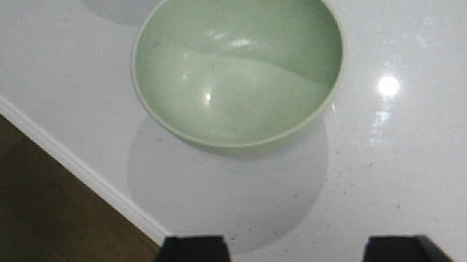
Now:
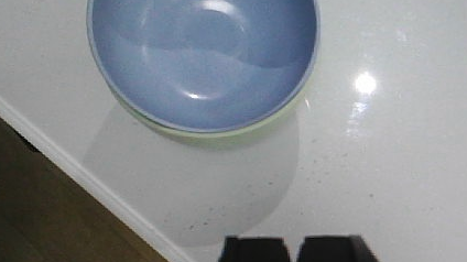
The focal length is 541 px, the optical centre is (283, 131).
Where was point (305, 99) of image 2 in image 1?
[330, 109]
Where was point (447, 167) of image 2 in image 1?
out of view
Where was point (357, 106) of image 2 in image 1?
[380, 115]
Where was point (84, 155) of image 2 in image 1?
[111, 174]
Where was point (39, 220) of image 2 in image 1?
[70, 235]
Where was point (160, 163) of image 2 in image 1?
[185, 179]
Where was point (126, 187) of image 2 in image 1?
[152, 204]
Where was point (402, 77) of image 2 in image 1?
[426, 84]
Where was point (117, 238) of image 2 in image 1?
[146, 250]
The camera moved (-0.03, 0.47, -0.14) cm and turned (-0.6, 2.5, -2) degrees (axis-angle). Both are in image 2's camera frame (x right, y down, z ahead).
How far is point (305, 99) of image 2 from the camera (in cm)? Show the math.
In image 1: (330, 109)
Lens distortion: small
With the camera's turn undone = (330, 109) rotated by (0.6, -2.5, 2) degrees = (307, 105)
Disparity in y = 105 - 99 = 6 px, too small to triangulate
Depth ≈ 38.3 cm
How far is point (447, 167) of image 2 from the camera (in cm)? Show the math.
In image 1: out of view, so can't triangulate
Depth ≈ 36.1 cm
